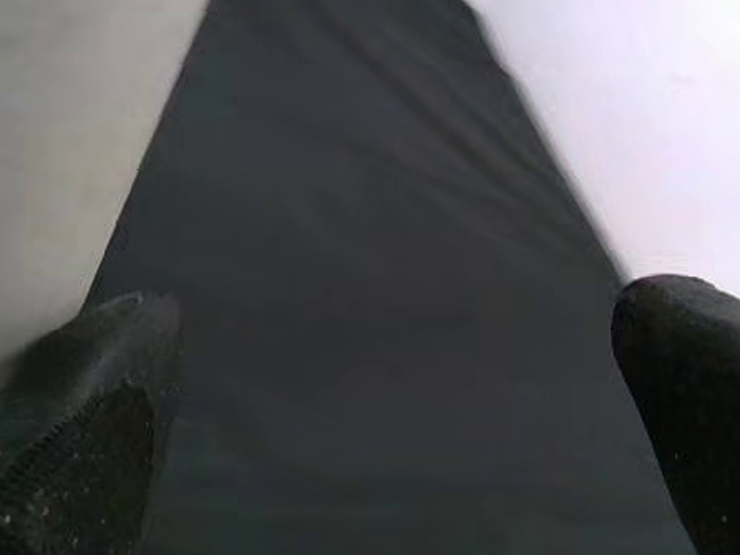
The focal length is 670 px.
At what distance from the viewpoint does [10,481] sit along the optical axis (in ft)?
0.193

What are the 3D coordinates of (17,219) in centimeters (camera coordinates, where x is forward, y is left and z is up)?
(6.5, 3.5, 0.6)

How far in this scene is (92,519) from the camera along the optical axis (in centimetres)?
6.8

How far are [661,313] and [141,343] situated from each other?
2.62 inches

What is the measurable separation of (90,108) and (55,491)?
0.118 feet

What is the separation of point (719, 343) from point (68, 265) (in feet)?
0.242

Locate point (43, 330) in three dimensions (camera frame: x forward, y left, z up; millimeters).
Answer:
(76, 37, -6)

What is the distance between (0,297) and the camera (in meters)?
0.069

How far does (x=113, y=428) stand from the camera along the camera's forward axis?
0.236ft

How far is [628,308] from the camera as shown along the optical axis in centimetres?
9.8

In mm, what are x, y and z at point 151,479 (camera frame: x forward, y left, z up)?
(86, 28, -26)

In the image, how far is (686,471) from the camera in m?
0.083

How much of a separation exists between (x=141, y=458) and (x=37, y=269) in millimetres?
26

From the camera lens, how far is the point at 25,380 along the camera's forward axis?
0.232 feet

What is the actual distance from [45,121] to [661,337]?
76mm

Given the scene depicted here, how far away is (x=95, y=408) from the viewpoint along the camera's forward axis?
69mm

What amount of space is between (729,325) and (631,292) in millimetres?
19

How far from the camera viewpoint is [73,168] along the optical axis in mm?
65
